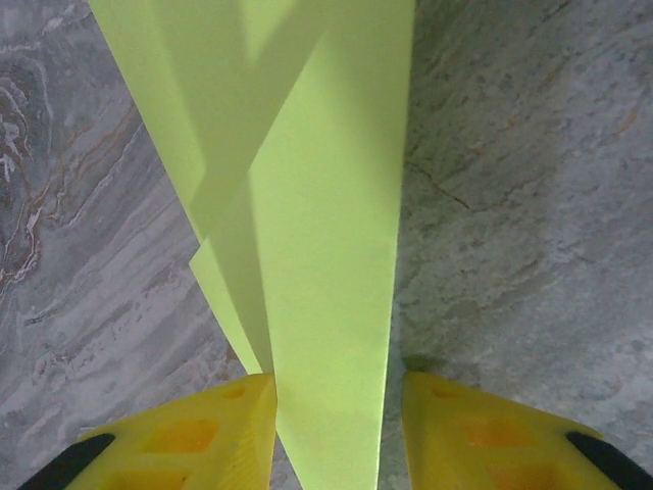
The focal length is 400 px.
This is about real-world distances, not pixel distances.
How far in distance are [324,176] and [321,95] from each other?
0.019 metres

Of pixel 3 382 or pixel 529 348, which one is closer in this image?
pixel 529 348

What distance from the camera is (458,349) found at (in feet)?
0.300

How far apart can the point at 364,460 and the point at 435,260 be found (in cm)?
5.4

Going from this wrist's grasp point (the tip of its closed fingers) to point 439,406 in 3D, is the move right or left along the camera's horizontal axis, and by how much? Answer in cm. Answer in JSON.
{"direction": "right", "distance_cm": 1.8}

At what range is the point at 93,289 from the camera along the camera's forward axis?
133mm

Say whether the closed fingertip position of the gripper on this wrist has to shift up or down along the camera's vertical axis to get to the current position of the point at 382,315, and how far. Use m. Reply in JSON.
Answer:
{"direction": "up", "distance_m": 0.018}

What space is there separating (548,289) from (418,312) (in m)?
0.028

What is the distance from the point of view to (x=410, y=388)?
8.3cm

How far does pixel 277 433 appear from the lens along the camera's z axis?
0.111m

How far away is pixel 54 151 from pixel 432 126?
125mm

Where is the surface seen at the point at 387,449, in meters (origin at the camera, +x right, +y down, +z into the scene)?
(0.014, 0.051, 0.100)

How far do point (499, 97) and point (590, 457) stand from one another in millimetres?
68

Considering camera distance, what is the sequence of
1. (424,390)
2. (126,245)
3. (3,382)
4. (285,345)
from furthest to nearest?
(3,382) > (126,245) > (285,345) > (424,390)

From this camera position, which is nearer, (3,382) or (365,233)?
(365,233)

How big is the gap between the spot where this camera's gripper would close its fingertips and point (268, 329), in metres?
0.025

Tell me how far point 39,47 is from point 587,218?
0.559 feet

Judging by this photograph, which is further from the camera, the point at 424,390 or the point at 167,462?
the point at 424,390

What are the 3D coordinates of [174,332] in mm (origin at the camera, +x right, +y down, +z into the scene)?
(-48, 26, 122)

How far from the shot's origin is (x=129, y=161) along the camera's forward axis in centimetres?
12.3

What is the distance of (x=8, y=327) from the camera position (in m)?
0.152

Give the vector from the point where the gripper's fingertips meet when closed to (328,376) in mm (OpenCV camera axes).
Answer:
(-2, -2, 8)

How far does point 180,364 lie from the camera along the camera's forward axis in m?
0.122

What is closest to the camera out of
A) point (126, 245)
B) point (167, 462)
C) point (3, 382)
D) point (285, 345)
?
point (167, 462)

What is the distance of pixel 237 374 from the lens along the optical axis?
0.115 m

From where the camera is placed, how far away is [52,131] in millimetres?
134

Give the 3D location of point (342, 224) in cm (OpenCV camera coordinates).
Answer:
(0.3, -0.5, 9.6)
